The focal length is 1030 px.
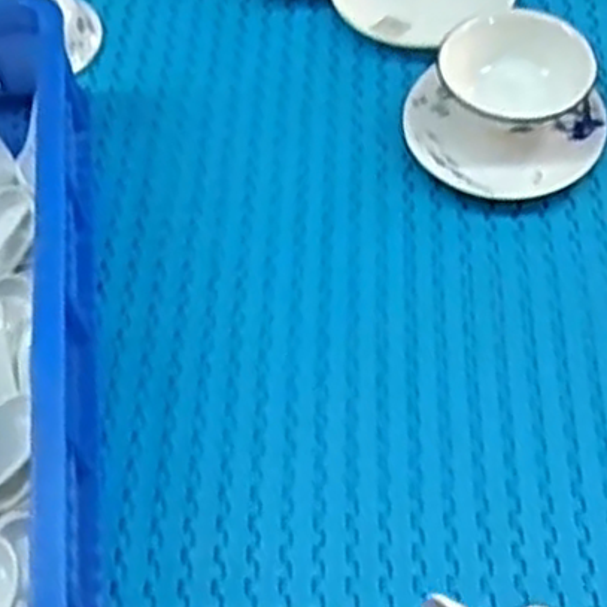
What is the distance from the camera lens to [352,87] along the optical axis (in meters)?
0.805

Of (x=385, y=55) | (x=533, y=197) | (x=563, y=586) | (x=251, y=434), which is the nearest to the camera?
(x=563, y=586)

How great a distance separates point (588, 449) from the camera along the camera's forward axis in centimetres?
63.2

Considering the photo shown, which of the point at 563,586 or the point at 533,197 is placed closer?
the point at 563,586

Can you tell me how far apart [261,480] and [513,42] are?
0.371 m

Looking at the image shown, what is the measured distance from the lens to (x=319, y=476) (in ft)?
2.099

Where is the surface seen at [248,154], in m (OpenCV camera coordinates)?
(-0.042, -0.114, 0.783)

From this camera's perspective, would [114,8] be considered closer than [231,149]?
No

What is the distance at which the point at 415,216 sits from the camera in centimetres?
73.5

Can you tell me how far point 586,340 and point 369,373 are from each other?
0.147 meters

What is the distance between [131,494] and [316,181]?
10.39 inches

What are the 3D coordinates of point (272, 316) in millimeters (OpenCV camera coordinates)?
(-21, 9, 705)

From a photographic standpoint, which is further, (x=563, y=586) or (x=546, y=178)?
(x=546, y=178)

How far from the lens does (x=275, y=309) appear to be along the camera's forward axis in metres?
0.708

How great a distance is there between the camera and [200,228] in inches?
29.50

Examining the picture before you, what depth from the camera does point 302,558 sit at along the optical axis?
2.017ft

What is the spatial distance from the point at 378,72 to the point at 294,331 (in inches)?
9.48

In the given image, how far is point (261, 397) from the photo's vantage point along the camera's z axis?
673mm

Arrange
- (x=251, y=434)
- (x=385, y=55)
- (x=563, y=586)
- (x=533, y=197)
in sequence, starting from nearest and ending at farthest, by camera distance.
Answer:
1. (x=563, y=586)
2. (x=251, y=434)
3. (x=533, y=197)
4. (x=385, y=55)

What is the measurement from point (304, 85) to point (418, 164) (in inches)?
4.98

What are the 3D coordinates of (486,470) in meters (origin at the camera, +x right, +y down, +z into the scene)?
(0.113, 0.103, 0.631)

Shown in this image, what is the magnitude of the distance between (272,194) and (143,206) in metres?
0.095

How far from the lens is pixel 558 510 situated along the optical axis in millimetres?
614
